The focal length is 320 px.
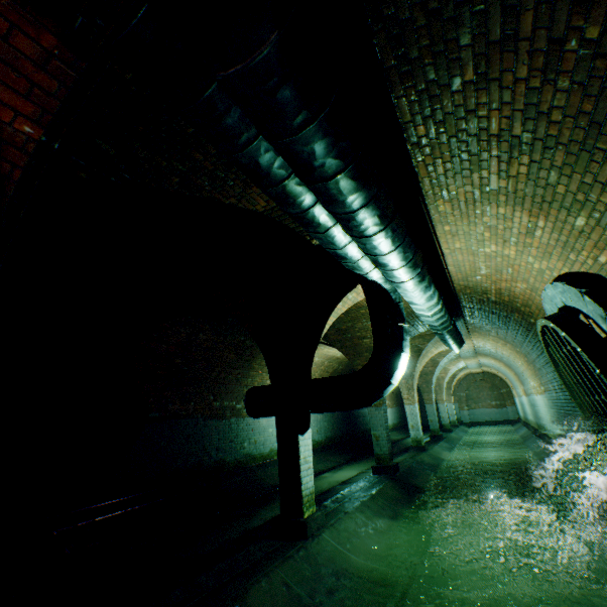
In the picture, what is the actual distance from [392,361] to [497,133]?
11.3ft

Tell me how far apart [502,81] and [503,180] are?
1341 mm

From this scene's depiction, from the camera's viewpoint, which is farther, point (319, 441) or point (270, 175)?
point (319, 441)

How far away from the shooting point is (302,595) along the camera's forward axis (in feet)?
12.0

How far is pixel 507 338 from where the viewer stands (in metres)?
11.3

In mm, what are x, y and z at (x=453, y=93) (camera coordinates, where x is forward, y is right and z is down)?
(2746, 1278, -1801)

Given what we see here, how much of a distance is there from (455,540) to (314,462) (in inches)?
364

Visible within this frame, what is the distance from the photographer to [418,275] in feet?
15.0

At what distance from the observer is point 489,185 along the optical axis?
3.75 metres

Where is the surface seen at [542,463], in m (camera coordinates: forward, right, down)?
(10.26, 7.62, 5.08)

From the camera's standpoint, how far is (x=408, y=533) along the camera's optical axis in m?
5.59

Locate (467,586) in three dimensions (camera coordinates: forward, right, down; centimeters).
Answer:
(412, 209, 360)

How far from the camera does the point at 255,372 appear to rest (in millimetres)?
12146

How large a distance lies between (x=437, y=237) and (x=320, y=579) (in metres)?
5.15

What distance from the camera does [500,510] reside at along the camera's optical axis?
6.85m

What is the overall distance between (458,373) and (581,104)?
87.2 ft

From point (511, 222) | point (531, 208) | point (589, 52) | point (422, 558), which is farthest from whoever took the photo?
point (422, 558)

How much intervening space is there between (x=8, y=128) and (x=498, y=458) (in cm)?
1652

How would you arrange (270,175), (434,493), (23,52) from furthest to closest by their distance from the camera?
(434,493) → (270,175) → (23,52)

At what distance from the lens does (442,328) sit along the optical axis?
753 centimetres

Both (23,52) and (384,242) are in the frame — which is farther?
(384,242)

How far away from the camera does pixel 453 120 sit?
3.02m

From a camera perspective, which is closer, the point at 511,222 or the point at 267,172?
the point at 267,172
